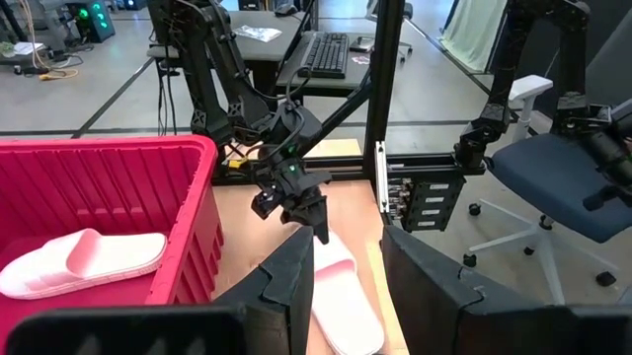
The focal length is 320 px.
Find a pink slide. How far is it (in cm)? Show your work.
Location: (86, 259)
Edges: (75, 232), (88, 287)
Span in pixels = sqrt((88 - 75)^2 + (287 - 232)^2) = 57 px
True span: about 9.4 cm
Depth = focal length * true span / span in pixels = 320 * 9.4 / 57 = 52.8 cm
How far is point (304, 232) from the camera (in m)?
0.10
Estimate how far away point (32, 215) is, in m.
0.57
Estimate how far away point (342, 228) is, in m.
0.64
